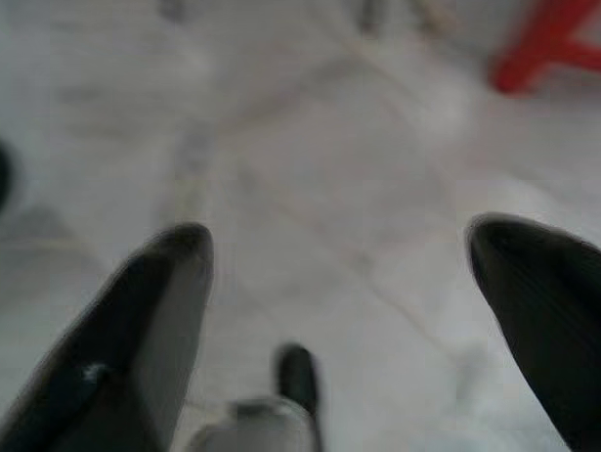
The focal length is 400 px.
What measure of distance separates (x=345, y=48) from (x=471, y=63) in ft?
0.840

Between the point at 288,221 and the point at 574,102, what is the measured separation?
625 millimetres

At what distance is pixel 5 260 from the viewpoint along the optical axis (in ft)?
2.546

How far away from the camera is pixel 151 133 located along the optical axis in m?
0.780

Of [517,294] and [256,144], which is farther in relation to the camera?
[256,144]

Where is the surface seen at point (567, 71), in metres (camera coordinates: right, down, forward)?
(0.540, -0.312, 0.808)

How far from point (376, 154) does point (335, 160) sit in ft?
0.265

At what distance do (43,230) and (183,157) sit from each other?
1.014ft

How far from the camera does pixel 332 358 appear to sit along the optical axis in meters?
0.664

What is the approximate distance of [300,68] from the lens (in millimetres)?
791

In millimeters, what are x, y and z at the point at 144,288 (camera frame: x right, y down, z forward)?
(-26, 10, 65)

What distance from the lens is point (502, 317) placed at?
8.9 cm

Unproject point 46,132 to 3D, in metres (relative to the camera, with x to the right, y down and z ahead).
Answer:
(-0.510, -0.187, 0.795)

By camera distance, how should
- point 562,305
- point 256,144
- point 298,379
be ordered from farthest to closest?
1. point 256,144
2. point 298,379
3. point 562,305

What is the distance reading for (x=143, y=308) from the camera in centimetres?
6.2

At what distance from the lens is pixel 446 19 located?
0.806m

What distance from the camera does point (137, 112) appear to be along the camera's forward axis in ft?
2.583

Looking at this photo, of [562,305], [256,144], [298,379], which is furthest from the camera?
[256,144]

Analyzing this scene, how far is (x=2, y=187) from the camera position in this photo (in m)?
0.789

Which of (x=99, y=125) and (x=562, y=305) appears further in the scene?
(x=99, y=125)

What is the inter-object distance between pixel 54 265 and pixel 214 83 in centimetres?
47.1

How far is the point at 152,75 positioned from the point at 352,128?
0.412 m

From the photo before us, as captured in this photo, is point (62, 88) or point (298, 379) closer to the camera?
point (298, 379)
